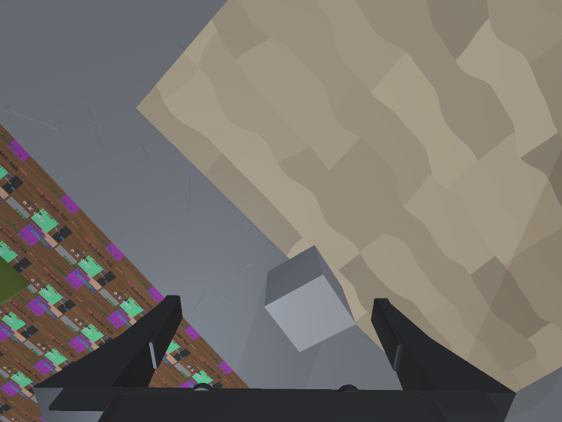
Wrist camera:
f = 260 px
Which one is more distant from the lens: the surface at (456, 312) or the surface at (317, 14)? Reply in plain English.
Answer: My answer is the surface at (456, 312).
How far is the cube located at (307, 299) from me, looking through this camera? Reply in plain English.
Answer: Estimated at 6.8 inches.
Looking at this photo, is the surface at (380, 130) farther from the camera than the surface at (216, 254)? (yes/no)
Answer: no
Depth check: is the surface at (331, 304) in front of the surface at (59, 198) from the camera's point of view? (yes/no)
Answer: yes
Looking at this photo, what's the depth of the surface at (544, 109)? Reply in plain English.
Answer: The surface at (544, 109) sits about 7.0 inches away.
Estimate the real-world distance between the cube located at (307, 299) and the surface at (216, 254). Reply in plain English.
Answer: About 3.3 inches apart.
